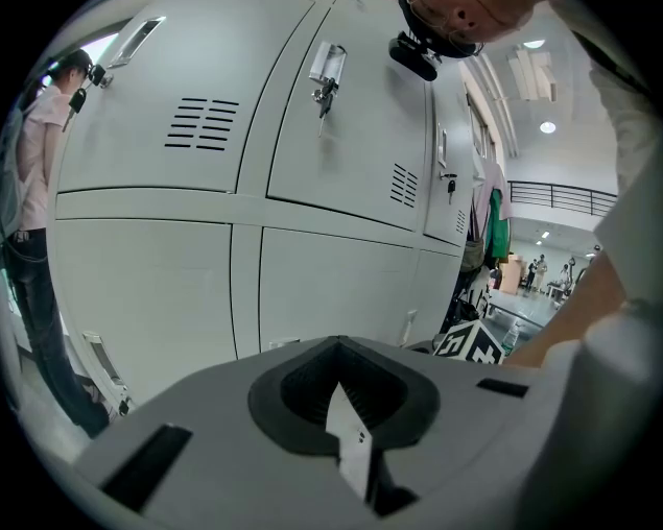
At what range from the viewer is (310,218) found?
0.177 meters

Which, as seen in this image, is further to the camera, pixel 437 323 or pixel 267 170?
pixel 437 323

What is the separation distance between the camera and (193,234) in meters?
0.124

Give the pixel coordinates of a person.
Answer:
(30, 195)

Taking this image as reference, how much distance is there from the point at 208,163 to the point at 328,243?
15.9cm

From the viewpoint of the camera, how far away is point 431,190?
0.274m

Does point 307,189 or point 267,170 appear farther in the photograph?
point 307,189

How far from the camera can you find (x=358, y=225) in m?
0.211

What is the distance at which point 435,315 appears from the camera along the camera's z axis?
43.8 centimetres

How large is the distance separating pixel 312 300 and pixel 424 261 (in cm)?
26.0

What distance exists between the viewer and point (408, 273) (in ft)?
0.971

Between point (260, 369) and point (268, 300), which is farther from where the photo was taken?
point (268, 300)

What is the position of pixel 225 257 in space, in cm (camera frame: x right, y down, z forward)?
(-10.9, -0.8, 14.4)

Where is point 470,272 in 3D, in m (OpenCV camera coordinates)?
(0.853, 0.051, 0.781)

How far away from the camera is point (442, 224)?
1.054 feet

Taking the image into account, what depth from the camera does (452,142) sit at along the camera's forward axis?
0.947 feet

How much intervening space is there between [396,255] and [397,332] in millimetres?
194

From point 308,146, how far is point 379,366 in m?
0.210

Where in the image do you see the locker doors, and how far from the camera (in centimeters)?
(206,247), 13.3 centimeters
